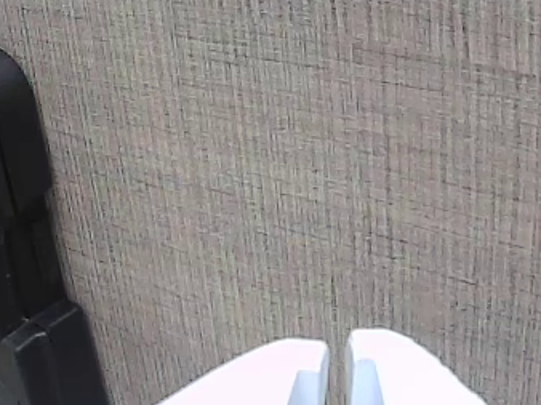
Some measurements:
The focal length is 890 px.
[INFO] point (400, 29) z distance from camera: 11.3 centimeters.
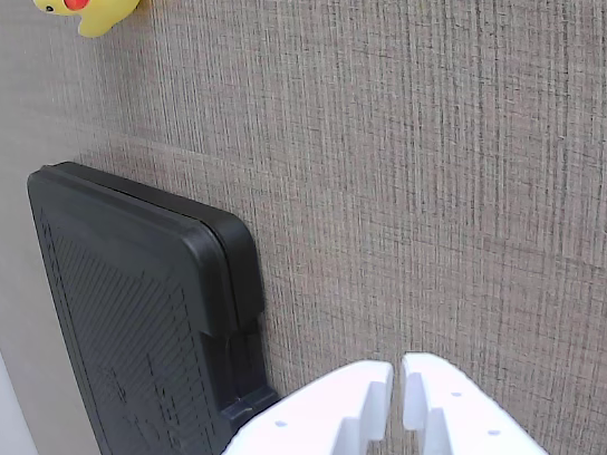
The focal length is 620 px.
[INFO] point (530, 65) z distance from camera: 10.0 centimeters.
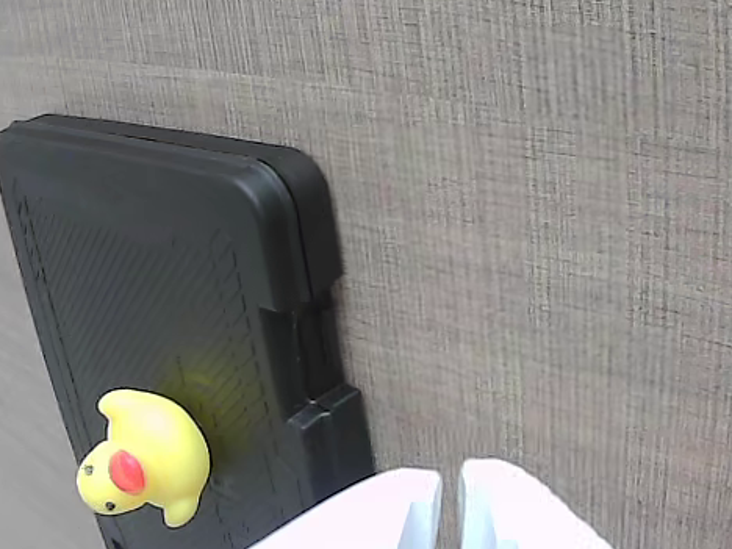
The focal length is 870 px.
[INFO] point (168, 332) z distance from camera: 19.9 centimeters.
